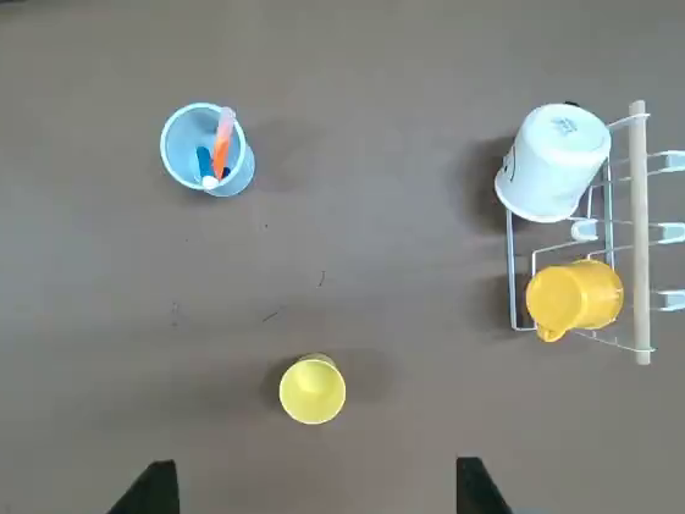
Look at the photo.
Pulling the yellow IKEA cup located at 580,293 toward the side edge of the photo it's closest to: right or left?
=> Right
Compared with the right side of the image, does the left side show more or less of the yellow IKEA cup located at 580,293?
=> Less
